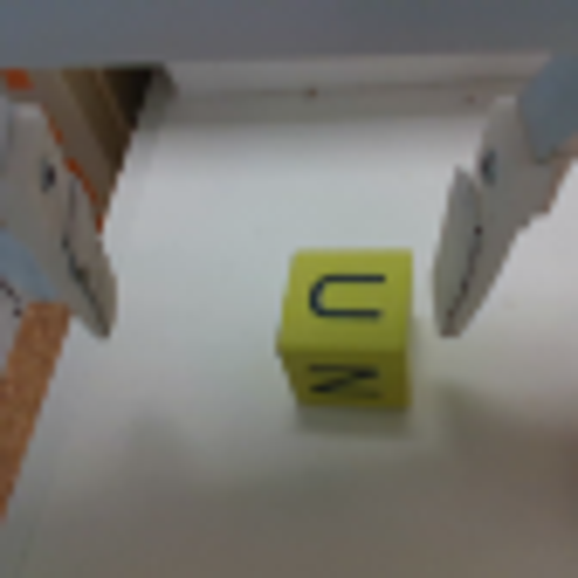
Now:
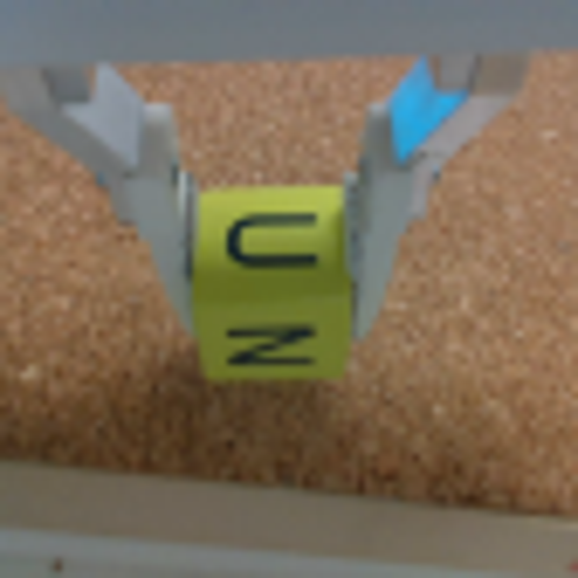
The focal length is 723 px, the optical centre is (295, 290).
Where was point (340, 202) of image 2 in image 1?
moved
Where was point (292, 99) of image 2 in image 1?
out of view
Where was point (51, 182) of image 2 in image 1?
out of view
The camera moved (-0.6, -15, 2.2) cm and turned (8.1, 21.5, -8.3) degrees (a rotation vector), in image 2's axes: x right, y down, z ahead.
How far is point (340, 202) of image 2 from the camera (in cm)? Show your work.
Match in image 1: it moved, so can't triangulate
Depth ≈ 17.6 cm
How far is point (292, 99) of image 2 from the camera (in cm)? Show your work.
Match in image 1: out of view, so can't triangulate
Depth ≈ 29.9 cm
